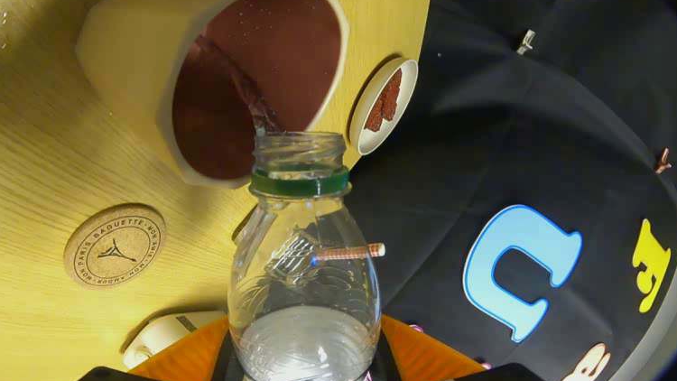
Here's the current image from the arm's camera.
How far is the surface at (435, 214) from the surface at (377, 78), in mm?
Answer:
About 356 mm
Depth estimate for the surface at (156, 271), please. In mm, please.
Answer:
About 260 mm
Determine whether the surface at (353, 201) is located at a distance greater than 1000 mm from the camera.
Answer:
No
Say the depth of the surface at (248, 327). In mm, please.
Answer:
About 91 mm
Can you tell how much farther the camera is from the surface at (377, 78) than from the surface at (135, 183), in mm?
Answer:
About 230 mm
